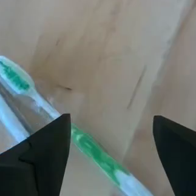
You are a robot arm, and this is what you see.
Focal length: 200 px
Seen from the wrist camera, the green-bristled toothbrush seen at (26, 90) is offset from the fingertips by 5.8 centimeters left.
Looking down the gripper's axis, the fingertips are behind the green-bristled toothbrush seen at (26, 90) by 3.4 centimeters.
